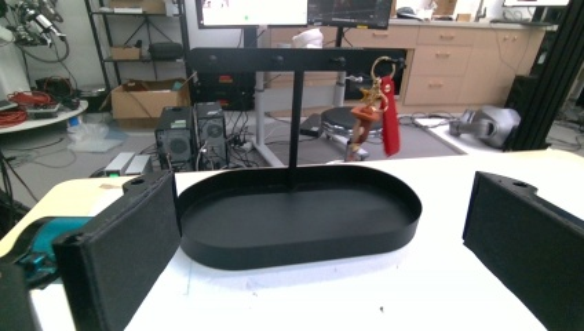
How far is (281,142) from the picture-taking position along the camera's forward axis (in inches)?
87.49

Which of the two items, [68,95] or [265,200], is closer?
[265,200]

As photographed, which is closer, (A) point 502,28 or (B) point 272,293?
(B) point 272,293

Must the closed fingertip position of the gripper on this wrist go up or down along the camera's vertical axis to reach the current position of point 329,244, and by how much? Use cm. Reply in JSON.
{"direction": "down", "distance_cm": 7.4}

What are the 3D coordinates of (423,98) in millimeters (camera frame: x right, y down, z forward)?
(1268, -631, 2848)

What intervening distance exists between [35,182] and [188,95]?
4.220 feet

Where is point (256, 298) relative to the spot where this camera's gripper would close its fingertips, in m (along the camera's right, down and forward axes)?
(-0.041, 0.114, 0.155)

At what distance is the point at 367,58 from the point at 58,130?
2720mm

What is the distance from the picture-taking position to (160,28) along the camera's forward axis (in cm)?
276.3

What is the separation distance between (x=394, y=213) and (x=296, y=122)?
0.173m

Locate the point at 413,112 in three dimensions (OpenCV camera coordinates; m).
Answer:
(1.195, -0.507, 2.896)

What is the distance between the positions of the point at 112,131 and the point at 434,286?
2.550 meters

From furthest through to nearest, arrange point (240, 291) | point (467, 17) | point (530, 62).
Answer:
1. point (530, 62)
2. point (467, 17)
3. point (240, 291)

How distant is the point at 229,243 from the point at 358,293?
0.145 metres

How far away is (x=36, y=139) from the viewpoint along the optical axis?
2.135 m

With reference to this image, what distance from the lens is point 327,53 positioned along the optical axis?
33.6cm

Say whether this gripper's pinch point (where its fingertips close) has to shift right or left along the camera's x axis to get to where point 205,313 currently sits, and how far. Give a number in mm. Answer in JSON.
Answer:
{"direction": "left", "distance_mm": 83}

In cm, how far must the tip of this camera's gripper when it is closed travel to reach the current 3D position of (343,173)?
33.7

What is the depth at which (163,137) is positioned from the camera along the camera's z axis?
1.432 m

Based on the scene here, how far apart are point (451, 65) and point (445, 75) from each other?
93mm

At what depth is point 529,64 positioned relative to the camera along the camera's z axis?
2880 mm

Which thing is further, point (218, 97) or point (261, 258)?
point (218, 97)

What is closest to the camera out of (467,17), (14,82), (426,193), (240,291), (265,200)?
(240,291)

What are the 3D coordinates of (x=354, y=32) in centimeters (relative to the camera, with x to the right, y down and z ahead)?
(53.0, -110.0, 247.7)

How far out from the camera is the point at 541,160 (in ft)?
1.817

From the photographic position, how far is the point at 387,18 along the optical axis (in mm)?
1808

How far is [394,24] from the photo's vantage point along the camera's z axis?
8.188ft
